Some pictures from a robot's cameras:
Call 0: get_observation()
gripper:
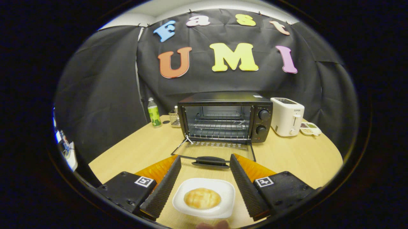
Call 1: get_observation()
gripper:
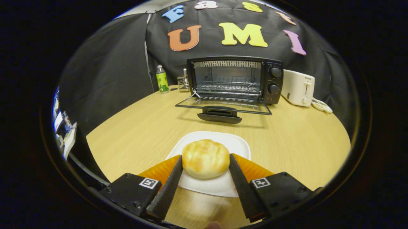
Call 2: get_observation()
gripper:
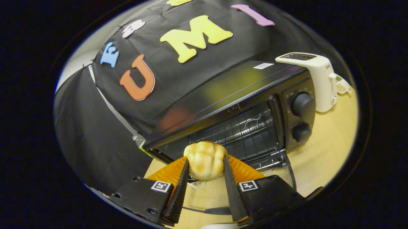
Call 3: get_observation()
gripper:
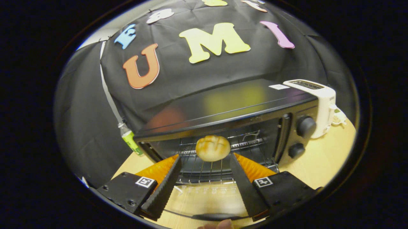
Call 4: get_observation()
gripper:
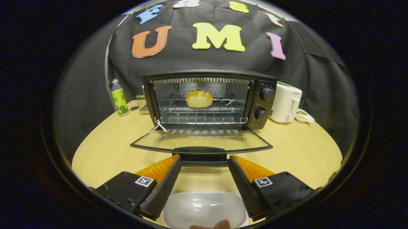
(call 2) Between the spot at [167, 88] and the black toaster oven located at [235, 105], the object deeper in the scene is the spot at [167, 88].
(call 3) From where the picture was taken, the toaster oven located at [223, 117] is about 0.109 metres away.
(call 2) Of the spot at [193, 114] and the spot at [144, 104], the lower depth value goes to the spot at [193, 114].
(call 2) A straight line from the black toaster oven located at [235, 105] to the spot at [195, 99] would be 0.131 metres long.
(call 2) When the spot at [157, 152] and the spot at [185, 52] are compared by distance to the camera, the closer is the spot at [157, 152].
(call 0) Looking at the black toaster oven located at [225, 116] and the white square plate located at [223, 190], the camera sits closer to the white square plate.
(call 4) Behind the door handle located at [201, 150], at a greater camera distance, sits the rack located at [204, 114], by 0.175 metres.
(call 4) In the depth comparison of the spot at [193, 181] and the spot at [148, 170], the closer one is the spot at [148, 170].
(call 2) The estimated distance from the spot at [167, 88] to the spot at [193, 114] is 0.449 metres.
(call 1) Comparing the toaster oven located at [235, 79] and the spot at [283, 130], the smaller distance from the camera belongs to the spot at [283, 130].
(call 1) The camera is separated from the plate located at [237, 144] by 0.182 metres.
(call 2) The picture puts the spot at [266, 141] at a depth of 0.197 metres.
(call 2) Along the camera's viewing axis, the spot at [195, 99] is 0.219 metres out.
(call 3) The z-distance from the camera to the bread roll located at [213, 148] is 0.171 metres.
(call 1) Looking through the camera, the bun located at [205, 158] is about 0.119 metres away.
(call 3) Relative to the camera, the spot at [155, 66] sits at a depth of 0.456 metres.
